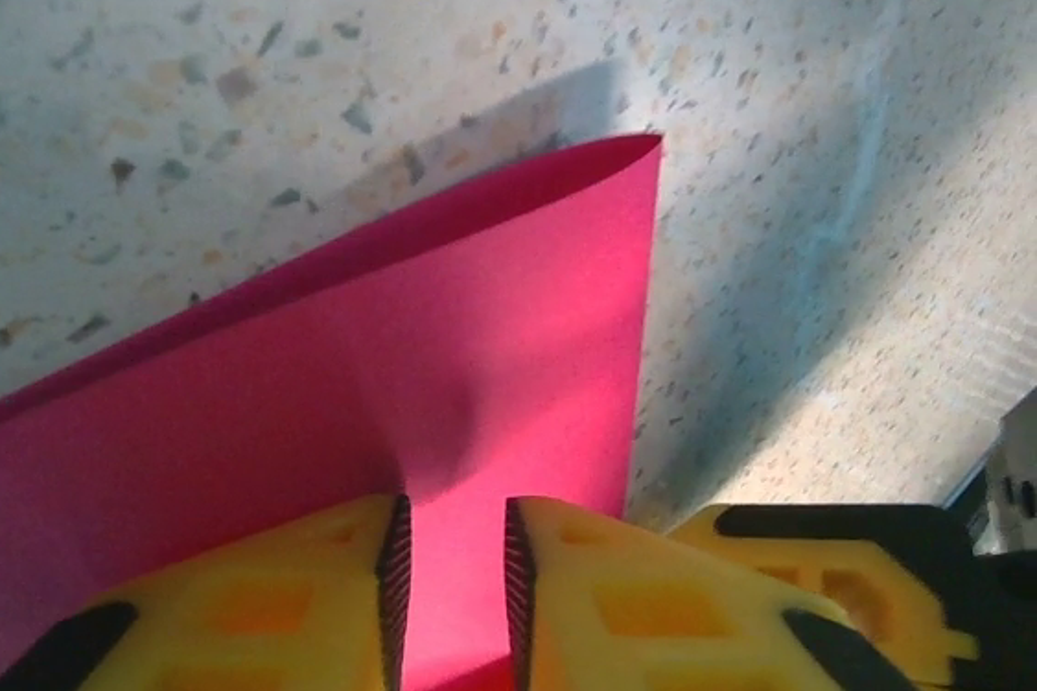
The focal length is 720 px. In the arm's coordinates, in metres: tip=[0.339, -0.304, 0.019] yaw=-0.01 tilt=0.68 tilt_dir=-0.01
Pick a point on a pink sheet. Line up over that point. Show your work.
Pink sheet: at (444, 354)
Where the gripper would land: (434, 507)
Error right in the image ≈ 0.001 m
Error up in the image ≈ 0.025 m
Image right, in the arm's axes = (cos(yaw), sin(yaw)) = (cos(-0.01), sin(-0.01)) = (1.000, -0.010)
Image up, in the arm's axes = (-sin(yaw), cos(yaw)) = (0.010, 1.000)
Move = error right × image right + error up × image up = 0.001 × (1.000, -0.010) + 0.025 × (0.010, 1.000) = (0.001, 0.025) m
New position = tip + move = (0.339, -0.304) + (0.001, 0.025) = (0.340, -0.279) m
Length of the move = √(0.001² + 0.025²) = 0.025 m
Lined up before moving (within 0.02 m)? 0.025 ≥ 0.02, so no
